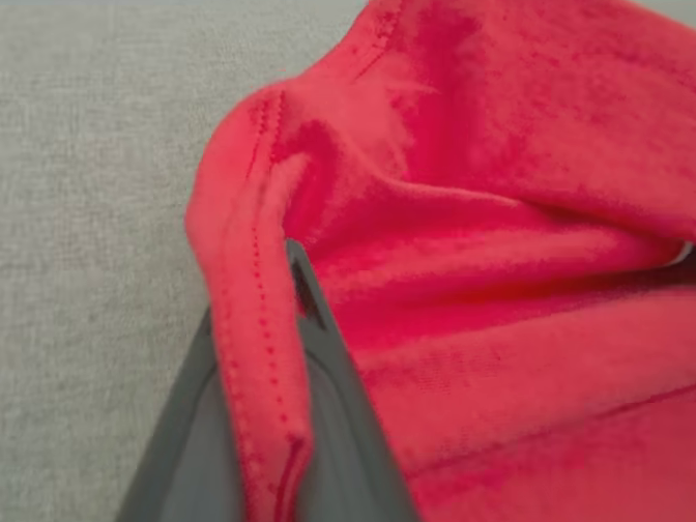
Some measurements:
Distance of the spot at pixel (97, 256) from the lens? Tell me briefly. Estimated at 0.144 m.
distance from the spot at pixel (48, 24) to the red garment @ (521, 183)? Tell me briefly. 0.230 m or so.
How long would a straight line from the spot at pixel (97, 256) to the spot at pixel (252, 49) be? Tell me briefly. Just about 0.140 m.
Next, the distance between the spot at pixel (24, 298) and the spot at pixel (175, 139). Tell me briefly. Roughly 0.082 m in a straight line.
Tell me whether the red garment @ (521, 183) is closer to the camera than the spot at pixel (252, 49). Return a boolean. True
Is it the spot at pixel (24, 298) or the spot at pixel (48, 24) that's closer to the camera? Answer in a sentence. The spot at pixel (24, 298) is nearer the lens.
